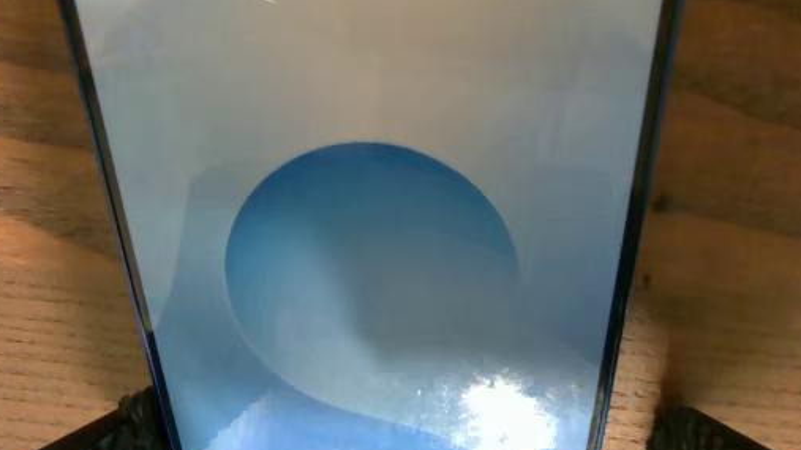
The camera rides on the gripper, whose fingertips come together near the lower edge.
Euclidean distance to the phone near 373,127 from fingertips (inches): 2
